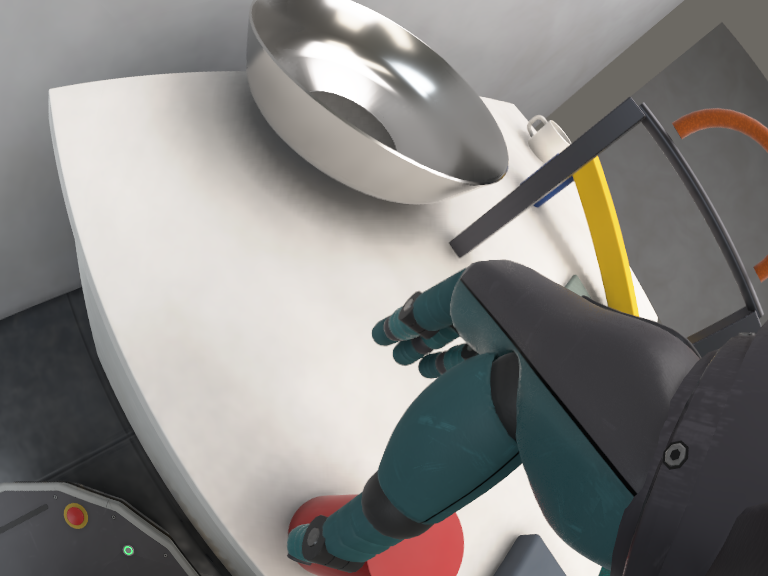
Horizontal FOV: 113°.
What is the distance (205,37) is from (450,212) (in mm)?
480

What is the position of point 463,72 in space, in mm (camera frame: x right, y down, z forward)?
(250, -678, 1077)

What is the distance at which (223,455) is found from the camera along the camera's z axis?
218mm

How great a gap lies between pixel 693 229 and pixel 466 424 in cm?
479.1

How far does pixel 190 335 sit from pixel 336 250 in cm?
15.9

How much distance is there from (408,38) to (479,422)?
56.8 centimetres

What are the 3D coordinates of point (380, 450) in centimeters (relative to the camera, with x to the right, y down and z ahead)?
(-0.3, 12.6, 28.5)

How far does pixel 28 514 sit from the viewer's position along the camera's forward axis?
38.4 cm

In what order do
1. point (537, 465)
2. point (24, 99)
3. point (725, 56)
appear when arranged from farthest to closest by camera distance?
point (725, 56) → point (24, 99) → point (537, 465)

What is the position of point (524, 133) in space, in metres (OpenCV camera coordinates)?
(0.374, -0.411, 0.934)

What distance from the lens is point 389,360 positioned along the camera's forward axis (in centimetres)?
33.2

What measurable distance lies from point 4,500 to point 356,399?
69.9 cm

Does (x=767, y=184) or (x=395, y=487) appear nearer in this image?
(x=395, y=487)

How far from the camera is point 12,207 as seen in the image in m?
0.466

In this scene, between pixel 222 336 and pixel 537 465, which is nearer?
pixel 537 465

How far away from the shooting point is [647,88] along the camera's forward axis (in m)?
3.165

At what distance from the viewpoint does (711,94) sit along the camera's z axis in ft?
8.872

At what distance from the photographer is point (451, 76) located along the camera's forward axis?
1.648 feet

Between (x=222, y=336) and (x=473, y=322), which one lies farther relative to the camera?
(x=222, y=336)

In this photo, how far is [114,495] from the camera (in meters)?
0.667

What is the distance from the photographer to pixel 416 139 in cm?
50.7

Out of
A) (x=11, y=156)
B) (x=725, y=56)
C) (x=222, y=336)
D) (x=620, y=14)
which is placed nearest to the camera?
(x=222, y=336)

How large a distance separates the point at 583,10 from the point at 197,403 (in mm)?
1565
